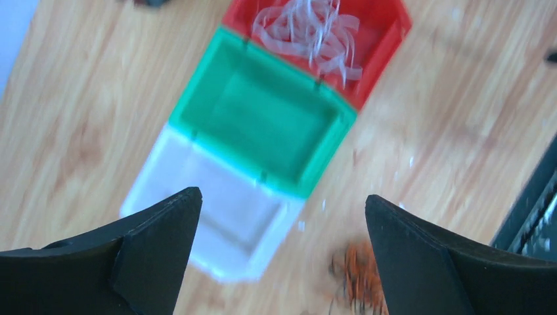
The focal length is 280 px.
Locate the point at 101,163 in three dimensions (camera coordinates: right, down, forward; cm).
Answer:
(-26.3, 0.5, 40.7)

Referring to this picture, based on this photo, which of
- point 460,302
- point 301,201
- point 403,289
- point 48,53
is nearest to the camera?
point 460,302

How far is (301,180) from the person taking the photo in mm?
335

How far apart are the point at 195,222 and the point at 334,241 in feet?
0.90

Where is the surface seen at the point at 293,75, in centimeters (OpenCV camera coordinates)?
(1.1, -8.9, 29.5)

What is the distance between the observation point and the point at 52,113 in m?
0.41

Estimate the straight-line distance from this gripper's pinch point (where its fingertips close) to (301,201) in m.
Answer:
0.20

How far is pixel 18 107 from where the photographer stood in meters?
0.41

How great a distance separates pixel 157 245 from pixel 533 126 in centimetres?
43.8

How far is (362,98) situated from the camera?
0.33 meters

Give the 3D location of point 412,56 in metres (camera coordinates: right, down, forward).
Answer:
(0.163, -0.131, 0.356)

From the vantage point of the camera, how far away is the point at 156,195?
0.37m

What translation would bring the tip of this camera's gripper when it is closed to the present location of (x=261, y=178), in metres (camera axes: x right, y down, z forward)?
(-0.023, 0.001, 0.154)

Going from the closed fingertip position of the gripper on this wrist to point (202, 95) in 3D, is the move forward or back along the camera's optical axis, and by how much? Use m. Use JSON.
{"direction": "forward", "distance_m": 0.182}

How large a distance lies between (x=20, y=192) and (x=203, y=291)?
0.31m

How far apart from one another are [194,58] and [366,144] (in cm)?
25.8

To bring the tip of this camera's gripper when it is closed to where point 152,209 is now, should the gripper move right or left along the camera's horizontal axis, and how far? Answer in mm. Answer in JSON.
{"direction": "left", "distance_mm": 49}

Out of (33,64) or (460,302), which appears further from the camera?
(33,64)

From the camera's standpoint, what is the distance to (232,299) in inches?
15.72

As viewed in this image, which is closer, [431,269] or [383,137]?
[431,269]

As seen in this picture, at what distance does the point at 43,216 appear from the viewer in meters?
0.42

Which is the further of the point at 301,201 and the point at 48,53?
the point at 48,53

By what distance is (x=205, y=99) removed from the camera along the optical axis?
347 mm

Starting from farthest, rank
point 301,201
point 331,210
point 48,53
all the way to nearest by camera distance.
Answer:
point 48,53 > point 331,210 > point 301,201

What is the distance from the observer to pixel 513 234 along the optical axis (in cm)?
35.9

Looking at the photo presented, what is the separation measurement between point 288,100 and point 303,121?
3.4 centimetres

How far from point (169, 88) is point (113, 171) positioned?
0.479 ft
